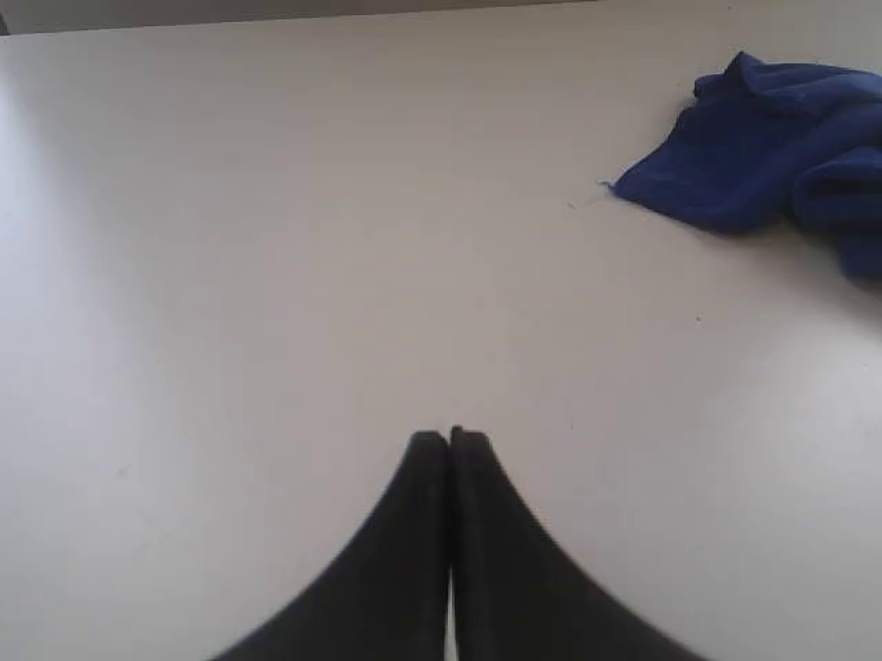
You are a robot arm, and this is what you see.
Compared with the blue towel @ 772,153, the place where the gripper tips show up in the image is lower.
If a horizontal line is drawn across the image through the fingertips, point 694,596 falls below it.
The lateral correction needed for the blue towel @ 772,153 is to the right.
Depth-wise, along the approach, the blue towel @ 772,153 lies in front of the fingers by 0.305 m.
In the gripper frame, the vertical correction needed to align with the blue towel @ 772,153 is 0.011 m up.
